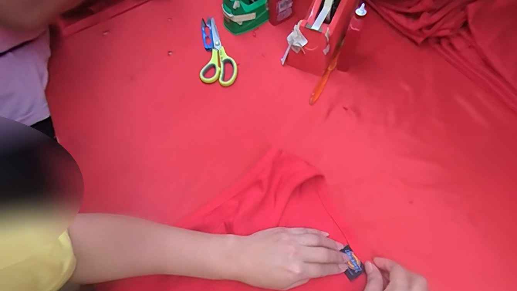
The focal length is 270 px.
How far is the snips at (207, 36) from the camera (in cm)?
58.6
